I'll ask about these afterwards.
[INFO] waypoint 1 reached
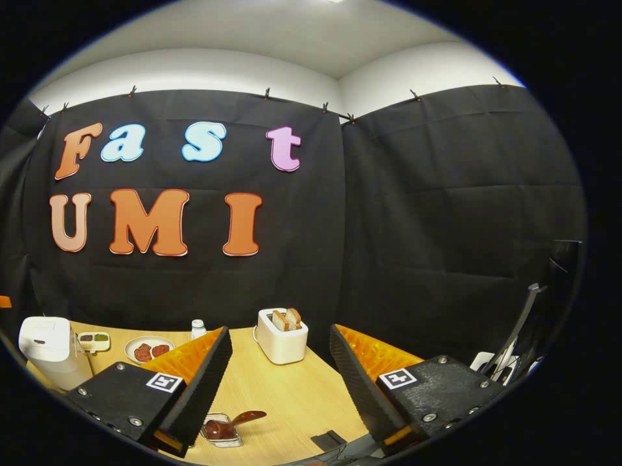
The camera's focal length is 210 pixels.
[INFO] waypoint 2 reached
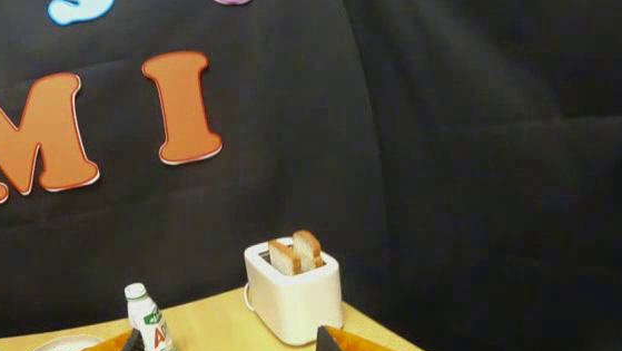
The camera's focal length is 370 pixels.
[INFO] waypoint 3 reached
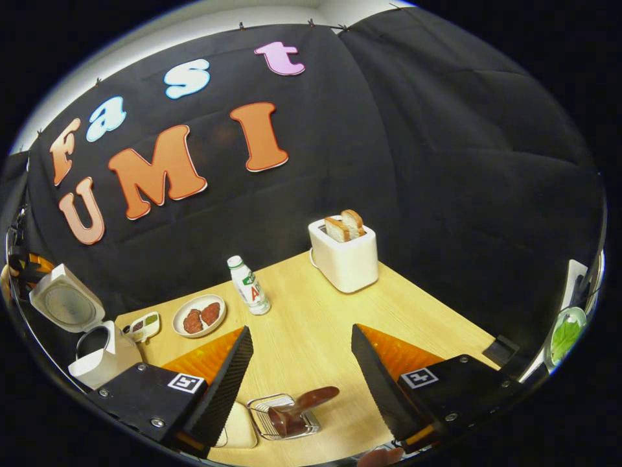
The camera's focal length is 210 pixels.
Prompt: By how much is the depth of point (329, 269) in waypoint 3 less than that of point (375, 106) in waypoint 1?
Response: 24.8 inches

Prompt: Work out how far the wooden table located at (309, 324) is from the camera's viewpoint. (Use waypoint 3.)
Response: approx. 17.8 inches

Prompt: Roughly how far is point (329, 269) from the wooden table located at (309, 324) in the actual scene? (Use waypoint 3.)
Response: approx. 6.8 inches

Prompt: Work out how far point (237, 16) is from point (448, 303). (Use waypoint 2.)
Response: approx. 40.5 inches

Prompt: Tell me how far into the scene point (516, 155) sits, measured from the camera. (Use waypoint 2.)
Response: approx. 26.5 inches

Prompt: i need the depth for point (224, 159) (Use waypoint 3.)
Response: approx. 25.7 inches

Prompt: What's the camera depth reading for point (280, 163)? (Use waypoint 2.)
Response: approx. 37.5 inches

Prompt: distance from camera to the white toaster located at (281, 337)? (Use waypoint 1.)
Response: approx. 20.9 inches

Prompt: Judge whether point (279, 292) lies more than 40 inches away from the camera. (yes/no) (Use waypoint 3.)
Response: no

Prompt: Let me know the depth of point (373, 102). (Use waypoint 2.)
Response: approx. 38.7 inches

